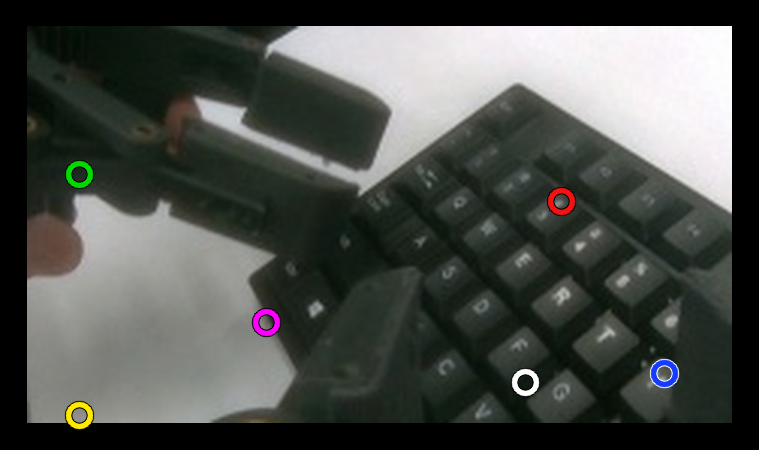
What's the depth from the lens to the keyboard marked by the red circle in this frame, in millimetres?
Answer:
201 mm
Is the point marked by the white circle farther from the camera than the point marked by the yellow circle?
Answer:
No
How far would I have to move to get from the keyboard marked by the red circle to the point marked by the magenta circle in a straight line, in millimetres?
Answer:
118 mm
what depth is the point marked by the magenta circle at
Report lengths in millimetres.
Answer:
249 mm
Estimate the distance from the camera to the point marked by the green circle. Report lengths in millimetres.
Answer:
150 mm
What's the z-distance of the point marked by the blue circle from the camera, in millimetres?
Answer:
149 mm
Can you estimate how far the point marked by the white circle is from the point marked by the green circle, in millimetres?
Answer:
113 mm
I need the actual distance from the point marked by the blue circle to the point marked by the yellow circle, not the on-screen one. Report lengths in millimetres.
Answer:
211 mm
